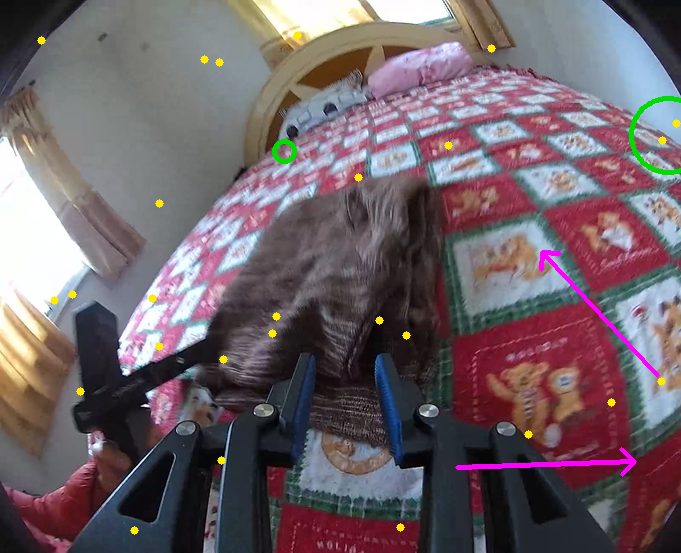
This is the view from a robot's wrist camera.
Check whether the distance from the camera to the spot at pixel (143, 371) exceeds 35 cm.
No.
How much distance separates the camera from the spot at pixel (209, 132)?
160.2 cm, roughly.
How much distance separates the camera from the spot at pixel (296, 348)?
Approximately 13.4 cm.
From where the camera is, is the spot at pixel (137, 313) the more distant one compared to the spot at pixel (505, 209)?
Yes.
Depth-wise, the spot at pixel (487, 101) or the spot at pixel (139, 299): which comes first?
The spot at pixel (487, 101) is the nearer one.
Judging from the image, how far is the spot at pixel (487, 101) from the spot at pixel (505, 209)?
About 48.8 cm apart.
